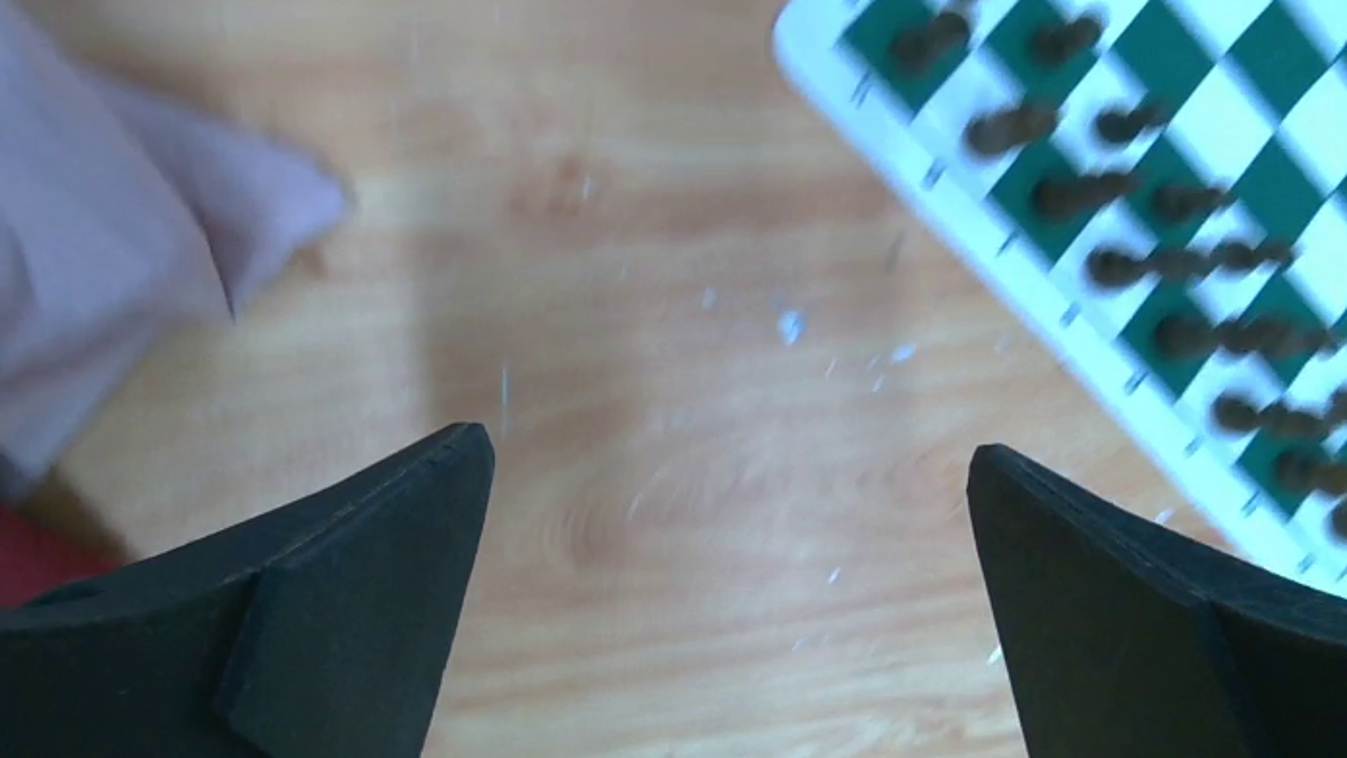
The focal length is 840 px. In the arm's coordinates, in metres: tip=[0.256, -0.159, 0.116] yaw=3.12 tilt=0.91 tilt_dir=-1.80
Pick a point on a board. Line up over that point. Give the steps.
Board: pixel (1309, 2)
Where the gripper would land: (632, 410)
Gap right in the image ≈ 0.265 m
Gap up in the image ≈ 0.164 m
Image right, in the arm's axes = (cos(yaw), sin(yaw)) = (cos(3.12), sin(3.12)) = (-1.000, 0.022)
Image up, in the arm's axes = (-sin(yaw), cos(yaw)) = (-0.022, -1.000)
Move = gap right × image right + gap up × image up = 0.265 × (-1.000, 0.022) + 0.164 × (-0.022, -1.000) = (-0.269, -0.158) m
New position = tip + move = (0.256, -0.159) + (-0.269, -0.158) = (-0.013, -0.317) m
Distance to move = √((-0.269)² + (-0.158)²) = 0.312 m
Already lined up (within 0.02 m)? 0.312 ≥ 0.02, so no
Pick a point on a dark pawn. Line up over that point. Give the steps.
Dark pawn: pixel (1060, 41)
Where the gripper would land: (632, 410)
Gap right in the image ≈ 0.150 m
Gap up in the image ≈ 0.133 m
Image right, in the arm's axes = (cos(yaw), sin(yaw)) = (cos(3.12), sin(3.12)) = (-1.000, 0.022)
Image up, in the arm's axes = (-sin(yaw), cos(yaw)) = (-0.022, -1.000)
Move = gap right × image right + gap up × image up = 0.150 × (-1.000, 0.022) + 0.133 × (-0.022, -1.000) = (-0.153, -0.130) m
New position = tip + move = (0.256, -0.159) + (-0.153, -0.130) = (0.103, -0.289) m
Distance to move = √((-0.153)² + (-0.130)²) = 0.201 m
Already lined up (within 0.02 m)? 0.201 ≥ 0.02, so no
